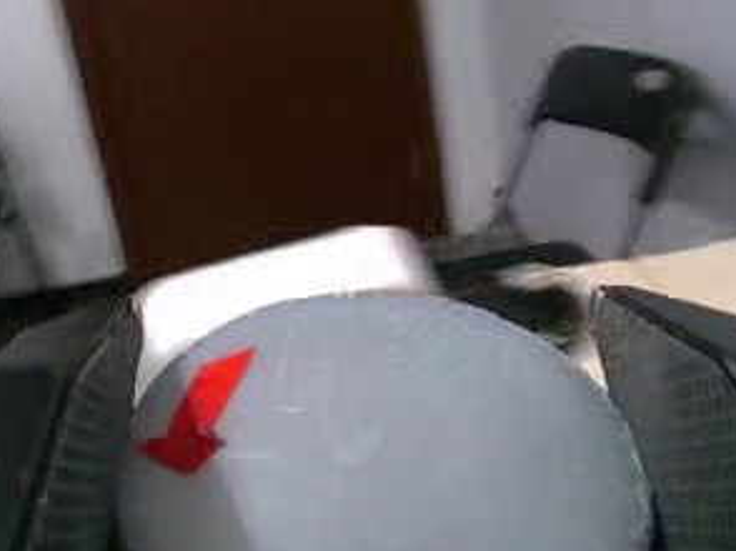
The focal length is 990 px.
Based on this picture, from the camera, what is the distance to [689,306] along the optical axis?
9.7cm

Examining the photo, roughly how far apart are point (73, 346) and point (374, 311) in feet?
0.099

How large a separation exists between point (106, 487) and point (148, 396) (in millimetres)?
12

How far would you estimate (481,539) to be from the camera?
78 millimetres

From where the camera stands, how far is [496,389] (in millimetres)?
90

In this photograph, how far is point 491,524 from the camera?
0.260 feet

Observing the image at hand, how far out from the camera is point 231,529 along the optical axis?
0.080 meters

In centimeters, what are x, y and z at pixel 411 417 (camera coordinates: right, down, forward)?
(0.4, 1.2, 8.6)

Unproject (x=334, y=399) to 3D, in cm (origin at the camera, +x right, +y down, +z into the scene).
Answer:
(-0.3, 1.1, 8.8)

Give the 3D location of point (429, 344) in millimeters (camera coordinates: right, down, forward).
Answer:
(6, 6, 93)

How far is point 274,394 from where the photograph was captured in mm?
89

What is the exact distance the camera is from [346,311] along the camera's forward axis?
98 millimetres

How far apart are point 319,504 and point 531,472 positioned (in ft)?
0.059

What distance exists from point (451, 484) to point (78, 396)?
0.031m

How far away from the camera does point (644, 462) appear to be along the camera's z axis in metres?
0.093

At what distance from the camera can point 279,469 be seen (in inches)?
3.28
